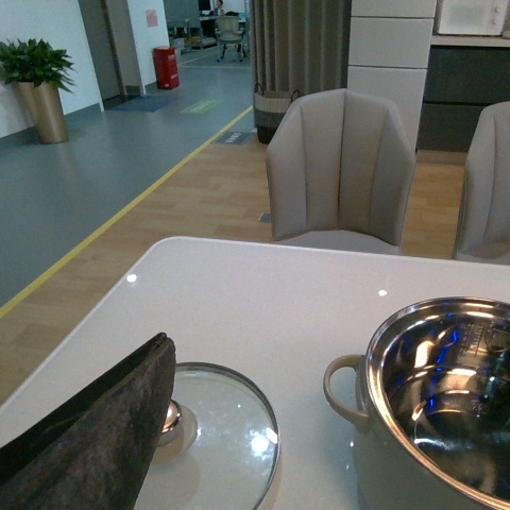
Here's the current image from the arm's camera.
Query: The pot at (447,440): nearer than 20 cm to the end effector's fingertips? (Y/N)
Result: N
